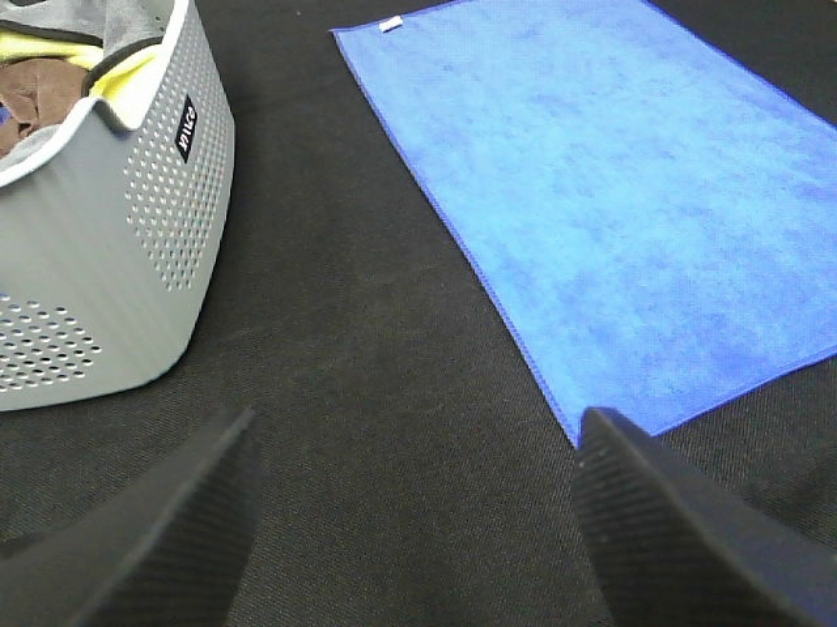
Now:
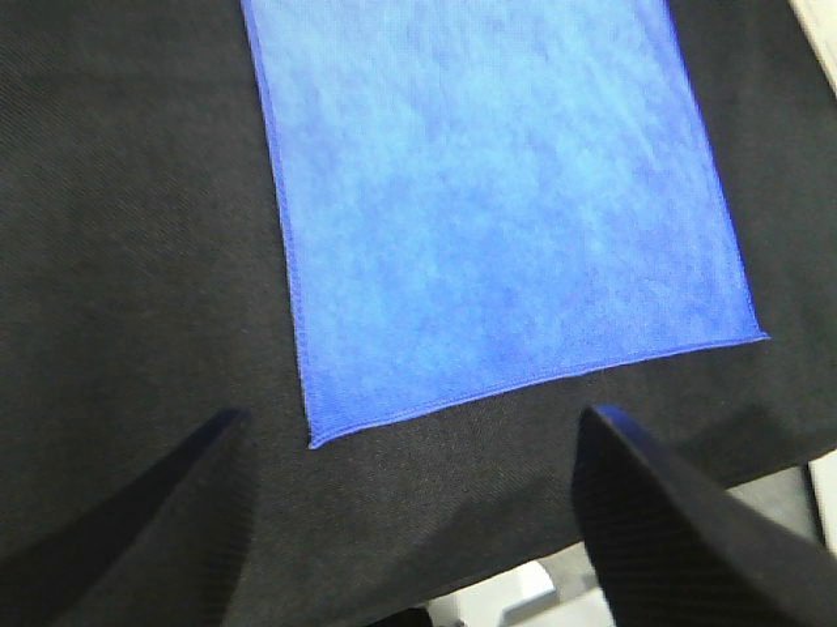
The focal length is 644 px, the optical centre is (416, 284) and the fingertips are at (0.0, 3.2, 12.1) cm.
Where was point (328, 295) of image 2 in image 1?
[558, 362]
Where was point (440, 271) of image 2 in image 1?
[644, 320]
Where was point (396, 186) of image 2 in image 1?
[582, 277]
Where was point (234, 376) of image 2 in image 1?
[510, 431]
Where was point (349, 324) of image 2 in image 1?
[582, 376]
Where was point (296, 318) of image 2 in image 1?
[540, 382]
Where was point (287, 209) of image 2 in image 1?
[508, 318]
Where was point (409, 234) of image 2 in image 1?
[607, 304]
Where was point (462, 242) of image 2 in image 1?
[655, 295]
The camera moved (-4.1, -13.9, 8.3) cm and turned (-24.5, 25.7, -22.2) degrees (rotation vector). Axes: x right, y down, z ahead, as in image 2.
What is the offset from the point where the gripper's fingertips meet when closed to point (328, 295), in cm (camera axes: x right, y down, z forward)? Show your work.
Same point in image 1: (558, 362)
Lens distortion: small
Corrected for the turn = (558, 362) rotated by (24.5, -25.7, 22.2) degrees = (281, 74)
Shift in y = 74 − 295 = -221 px
Pixels from centre = 74 − 284 = -210 px
Depth = (focal length × move down − pixels from centre × move ahead) ÷ shift = (644 × (-13.9) − (-210) × 8.3) ÷ (-221) = (-8951.6 − (-1743)) ÷ (-221) = -7208.6 ÷ (-221) = 32.6 cm
Right of the camera = (x − centre x) × depth ÷ focal length = (328 − 416) × 32.6 ÷ 644 = -4.5 cm
Down from the camera = (y − centre y) × depth ÷ focal length = (295 − 284) × 32.6 ÷ 644 = 0.6 cm
Offset = (right, down, depth) − fingertips = (-4.5, 0.6, 32.6) − (0.0, 3.2, 12.1) = (-4.5, -2.6, 20.5) cm
Between the fingers? no
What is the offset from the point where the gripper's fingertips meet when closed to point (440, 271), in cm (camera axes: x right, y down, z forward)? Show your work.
Same point in image 1: (644, 320)
Lens distortion: small
Corrected for the turn = (644, 320) rotated by (24.5, -25.7, 22.2) degrees = (377, 70)
Shift in y = 70 − 271 = -201 px
Pixels from centre = 70 − 284 = -214 px
Depth = (focal length × move down − pixels from centre × move ahead) ÷ shift = (644 × (-13.9) − (-214) × 8.3) ÷ (-201) = (-8951.6 − (-1776.2)) ÷ (-201) = -7175.4 ÷ (-201) = 35.7 cm
Right of the camera = (x − centre x) × depth ÷ focal length = (440 − 416) × 35.7 ÷ 644 = 1.3 cm
Down from the camera = (y − centre y) × depth ÷ focal length = (271 − 284) × 35.7 ÷ 644 = -0.7 cm
Offset = (right, down, depth) − fingertips = (1.3, -0.7, 35.7) − (0.0, 3.2, 12.1) = (1.3, -3.9, 23.6) cm
Between the fingers? no
